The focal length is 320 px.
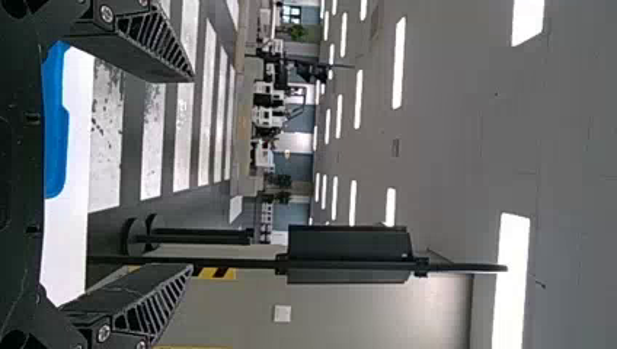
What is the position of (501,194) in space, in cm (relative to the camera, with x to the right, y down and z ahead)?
(137.4, 15.2, 224.0)

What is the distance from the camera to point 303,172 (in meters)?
11.74

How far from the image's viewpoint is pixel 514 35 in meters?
2.18

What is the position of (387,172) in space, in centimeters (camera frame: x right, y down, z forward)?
(115.6, -0.9, 464.6)

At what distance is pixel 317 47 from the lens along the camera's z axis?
10.98 m

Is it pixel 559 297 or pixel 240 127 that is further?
pixel 240 127

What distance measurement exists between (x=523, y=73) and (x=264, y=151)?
293.12 inches

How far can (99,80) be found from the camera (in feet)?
6.01

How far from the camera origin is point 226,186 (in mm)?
5817

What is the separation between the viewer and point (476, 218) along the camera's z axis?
8.246 ft

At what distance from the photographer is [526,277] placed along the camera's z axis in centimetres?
195.5

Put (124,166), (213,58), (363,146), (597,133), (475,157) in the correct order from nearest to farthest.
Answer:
(597,133)
(124,166)
(475,157)
(213,58)
(363,146)

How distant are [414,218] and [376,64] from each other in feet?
9.76

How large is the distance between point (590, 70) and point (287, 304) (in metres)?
2.34

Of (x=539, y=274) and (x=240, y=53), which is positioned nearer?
(x=539, y=274)

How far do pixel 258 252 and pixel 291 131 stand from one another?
9.10 meters

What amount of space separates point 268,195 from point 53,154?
11230mm

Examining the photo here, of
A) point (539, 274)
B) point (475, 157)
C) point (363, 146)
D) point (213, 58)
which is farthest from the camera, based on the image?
point (363, 146)

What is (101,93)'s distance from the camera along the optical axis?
1845 mm

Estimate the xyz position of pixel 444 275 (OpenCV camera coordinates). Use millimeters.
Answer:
(1052, 801, 2438)

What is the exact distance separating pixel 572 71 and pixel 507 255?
3.927ft

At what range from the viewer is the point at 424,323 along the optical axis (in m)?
2.41

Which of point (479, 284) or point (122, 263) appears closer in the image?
point (122, 263)
